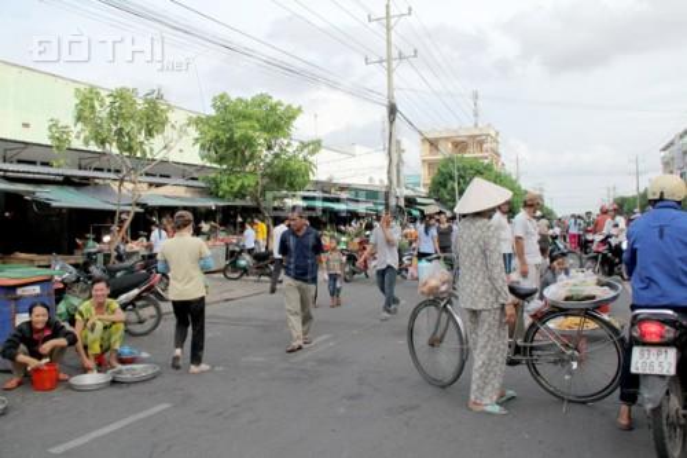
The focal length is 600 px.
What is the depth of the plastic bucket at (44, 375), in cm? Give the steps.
Opposite edges: (46, 363), (46, 391)
Physical span ≈ 27.1 cm
Span in the image = 391 - 363 = 28 px
Depth = focal length · physical span / span in the image = 600 · 27.1 / 28 = 580.7 cm
